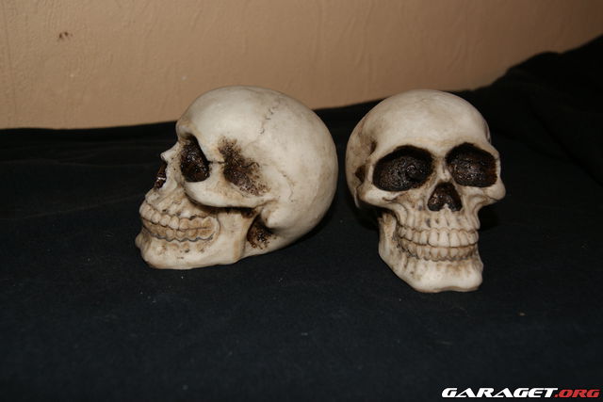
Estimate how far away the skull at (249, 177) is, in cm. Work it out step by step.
Endpoints: (145, 194), (334, 194)
Physical size ≈ 13.6 cm
Apparent size = 334 - 145 = 189 px
Focal length ≈ 650 px
Depth = focal length × physical size / apparent size = 650 × 13.6 / 189 = 46.8 cm
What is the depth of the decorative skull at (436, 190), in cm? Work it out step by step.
Endpoints: (425, 89), (425, 292)
Physical size ≈ 14.1 cm
Apparent size = 292 - 89 = 203 px
Depth = focal length × physical size / apparent size = 650 × 14.1 / 203 = 45.1 cm
